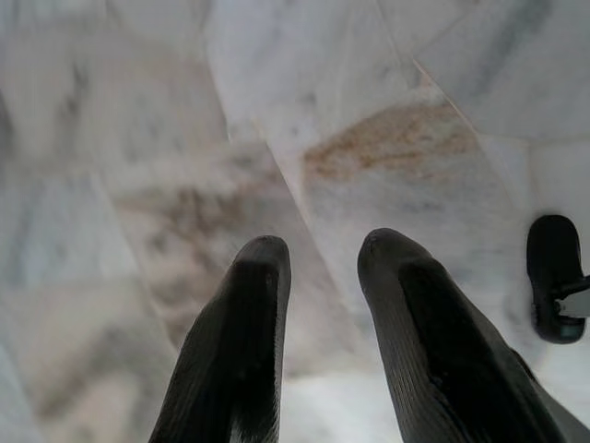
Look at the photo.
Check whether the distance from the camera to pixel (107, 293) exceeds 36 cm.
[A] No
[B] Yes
B
